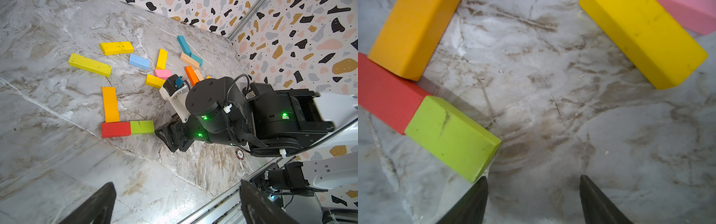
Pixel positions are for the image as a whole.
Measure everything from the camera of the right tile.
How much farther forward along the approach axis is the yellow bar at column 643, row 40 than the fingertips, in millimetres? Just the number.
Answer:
34
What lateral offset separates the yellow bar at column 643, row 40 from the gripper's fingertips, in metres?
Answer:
right 0.073
